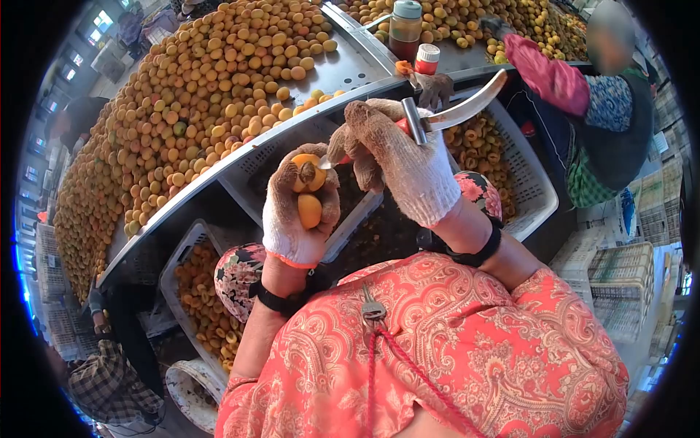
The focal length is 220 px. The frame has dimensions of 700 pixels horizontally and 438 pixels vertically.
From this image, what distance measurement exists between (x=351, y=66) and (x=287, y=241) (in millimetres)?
546

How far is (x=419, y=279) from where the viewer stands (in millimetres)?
219

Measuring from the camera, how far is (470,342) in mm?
146

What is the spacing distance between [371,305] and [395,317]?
0.035 meters

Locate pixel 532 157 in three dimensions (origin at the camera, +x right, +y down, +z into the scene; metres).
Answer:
(0.627, -0.208, 0.597)

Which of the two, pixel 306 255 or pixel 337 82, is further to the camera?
pixel 337 82

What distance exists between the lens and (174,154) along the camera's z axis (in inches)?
17.83

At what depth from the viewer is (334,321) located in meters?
0.205

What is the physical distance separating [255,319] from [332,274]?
57.3 cm

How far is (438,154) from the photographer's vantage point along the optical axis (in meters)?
0.159

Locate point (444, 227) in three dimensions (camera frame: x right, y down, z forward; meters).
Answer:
(0.076, 0.010, 0.187)

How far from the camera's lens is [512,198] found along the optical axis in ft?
2.497

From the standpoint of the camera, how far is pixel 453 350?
142 mm

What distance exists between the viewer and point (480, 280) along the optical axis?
20.0 centimetres

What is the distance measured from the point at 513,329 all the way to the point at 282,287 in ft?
0.799

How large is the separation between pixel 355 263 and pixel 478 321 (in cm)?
66.6

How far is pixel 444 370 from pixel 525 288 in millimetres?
150

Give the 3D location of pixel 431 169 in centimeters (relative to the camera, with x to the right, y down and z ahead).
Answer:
(5.5, -3.4, 15.8)

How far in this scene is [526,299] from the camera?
0.607 ft
